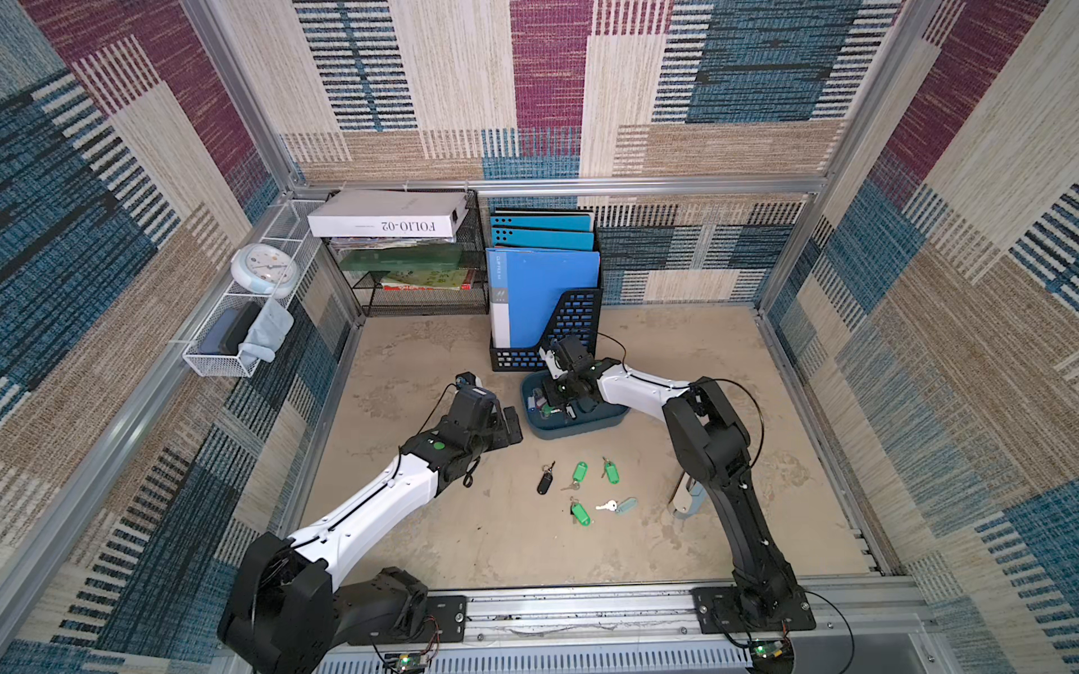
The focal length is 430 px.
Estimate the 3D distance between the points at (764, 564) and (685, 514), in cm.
21.2
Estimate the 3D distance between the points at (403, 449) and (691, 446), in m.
0.397
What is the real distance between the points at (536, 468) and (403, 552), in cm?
31.0
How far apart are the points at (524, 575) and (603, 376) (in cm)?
40.5
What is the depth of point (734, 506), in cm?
61.9
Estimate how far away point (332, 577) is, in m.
0.410
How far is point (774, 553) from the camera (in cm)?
64.7
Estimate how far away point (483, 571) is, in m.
0.807
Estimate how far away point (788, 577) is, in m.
0.660
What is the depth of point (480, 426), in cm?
66.7
